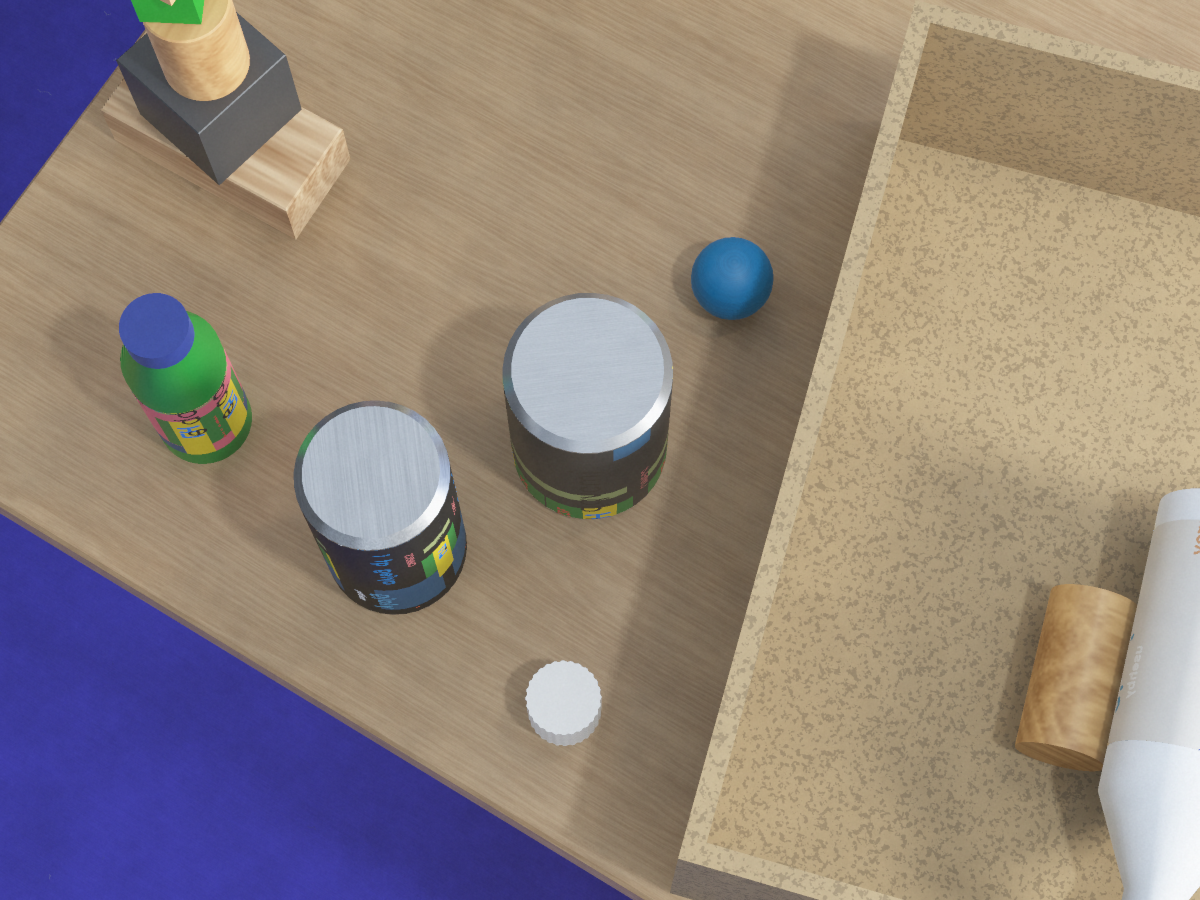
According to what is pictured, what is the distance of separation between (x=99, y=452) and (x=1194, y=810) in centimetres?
52.9

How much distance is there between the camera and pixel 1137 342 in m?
1.047

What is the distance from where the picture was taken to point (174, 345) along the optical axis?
918mm

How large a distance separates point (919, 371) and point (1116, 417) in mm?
96

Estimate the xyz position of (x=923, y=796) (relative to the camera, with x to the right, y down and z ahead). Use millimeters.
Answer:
(147, 157, 979)

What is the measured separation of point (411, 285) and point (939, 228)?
26.2cm

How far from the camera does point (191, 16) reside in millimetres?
933

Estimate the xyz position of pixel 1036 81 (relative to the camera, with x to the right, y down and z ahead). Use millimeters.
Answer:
(201, -170, 992)

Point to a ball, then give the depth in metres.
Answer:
[732, 278], 1.020 metres

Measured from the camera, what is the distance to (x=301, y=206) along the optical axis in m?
1.051

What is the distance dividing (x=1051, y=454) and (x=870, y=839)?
205 mm

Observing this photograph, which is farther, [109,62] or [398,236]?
[109,62]

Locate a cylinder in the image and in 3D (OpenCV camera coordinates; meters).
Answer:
(202,52), at (-0.175, -0.175, 0.949)

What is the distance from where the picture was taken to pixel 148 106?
102.2cm

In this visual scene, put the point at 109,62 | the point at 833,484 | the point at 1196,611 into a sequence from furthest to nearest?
the point at 109,62 → the point at 833,484 → the point at 1196,611

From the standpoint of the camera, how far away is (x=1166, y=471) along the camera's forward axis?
1.027m

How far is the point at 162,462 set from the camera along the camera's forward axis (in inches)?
40.67

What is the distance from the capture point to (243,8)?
1109mm

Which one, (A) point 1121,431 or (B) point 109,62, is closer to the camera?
(A) point 1121,431
